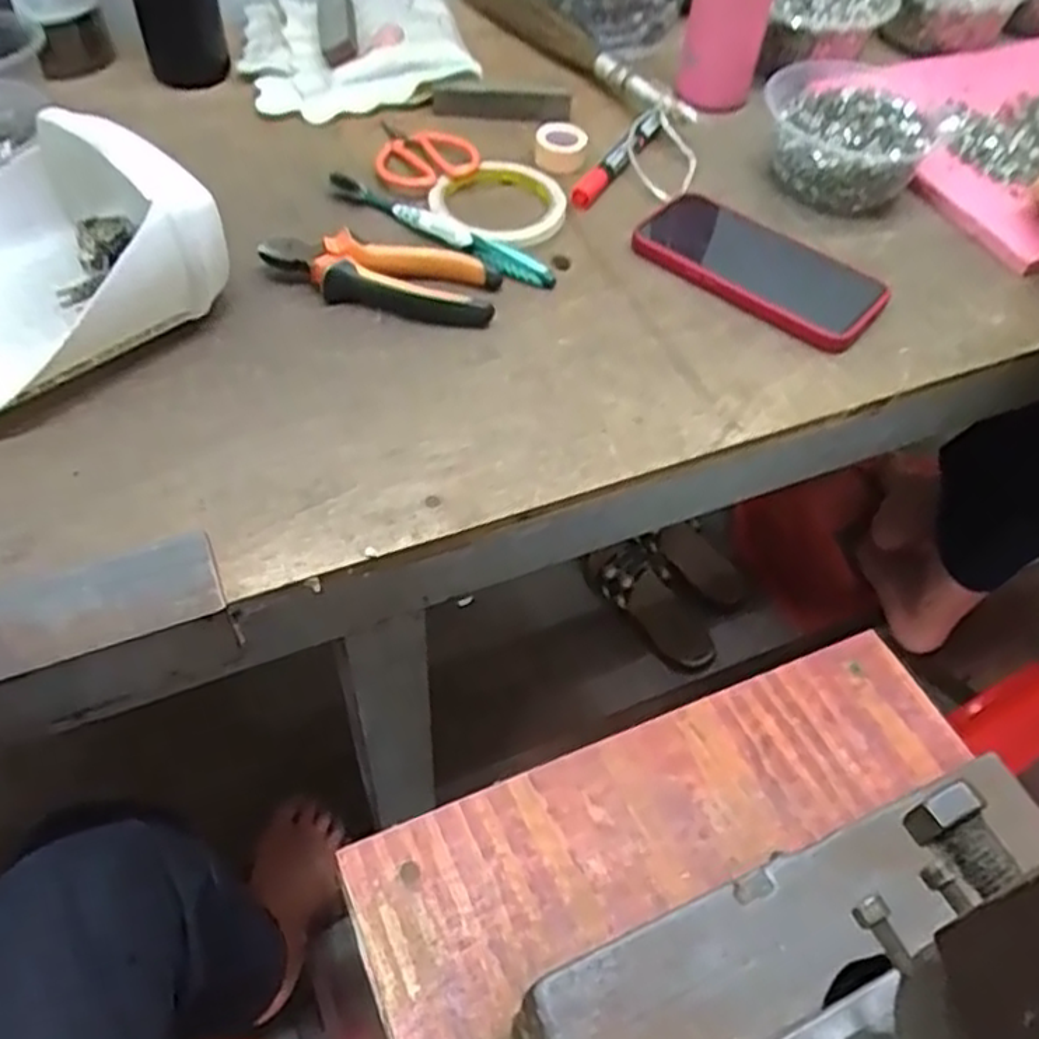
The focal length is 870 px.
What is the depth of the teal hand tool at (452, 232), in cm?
61.2
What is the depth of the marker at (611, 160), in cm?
66.7
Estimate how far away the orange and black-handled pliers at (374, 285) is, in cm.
56.2
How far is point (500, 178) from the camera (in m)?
0.62
